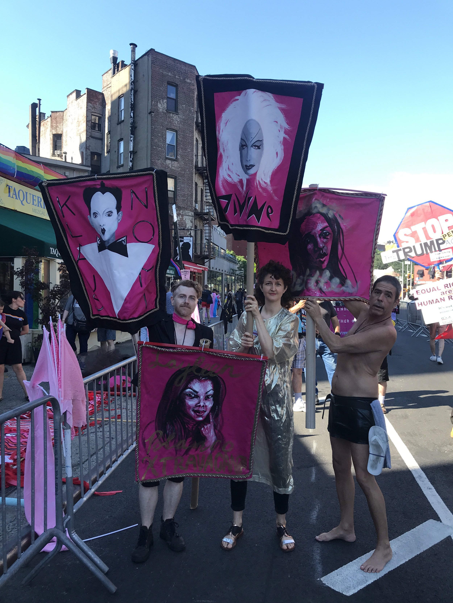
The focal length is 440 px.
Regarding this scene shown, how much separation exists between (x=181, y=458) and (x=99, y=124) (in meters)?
39.2

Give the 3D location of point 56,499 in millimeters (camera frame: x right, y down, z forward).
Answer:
(-1151, 1339, 2947)

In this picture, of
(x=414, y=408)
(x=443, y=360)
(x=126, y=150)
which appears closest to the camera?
(x=414, y=408)

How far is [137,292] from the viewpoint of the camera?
3.16 meters

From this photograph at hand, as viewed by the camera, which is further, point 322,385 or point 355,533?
point 322,385

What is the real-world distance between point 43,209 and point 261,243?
1033 cm

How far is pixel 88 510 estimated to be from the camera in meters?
3.89

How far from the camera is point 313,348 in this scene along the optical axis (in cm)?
318

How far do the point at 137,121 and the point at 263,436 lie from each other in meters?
32.9

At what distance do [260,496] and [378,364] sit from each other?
1.90m

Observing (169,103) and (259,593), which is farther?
(169,103)

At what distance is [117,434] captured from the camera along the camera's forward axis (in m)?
5.05

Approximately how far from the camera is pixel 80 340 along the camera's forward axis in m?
9.33

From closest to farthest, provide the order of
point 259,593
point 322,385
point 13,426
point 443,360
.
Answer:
1. point 259,593
2. point 13,426
3. point 322,385
4. point 443,360

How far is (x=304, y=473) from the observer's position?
4.73m

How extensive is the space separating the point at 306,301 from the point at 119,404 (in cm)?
315

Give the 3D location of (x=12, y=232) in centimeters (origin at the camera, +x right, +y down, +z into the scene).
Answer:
(-504, -163, 1026)

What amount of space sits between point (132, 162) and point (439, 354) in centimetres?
2624

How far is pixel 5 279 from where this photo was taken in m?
12.1

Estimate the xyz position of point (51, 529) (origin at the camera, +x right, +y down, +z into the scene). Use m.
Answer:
(-1.18, 1.54, 2.94)

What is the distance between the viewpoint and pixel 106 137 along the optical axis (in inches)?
1411

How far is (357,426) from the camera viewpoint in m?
3.19

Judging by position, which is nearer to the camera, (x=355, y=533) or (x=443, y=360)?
(x=355, y=533)
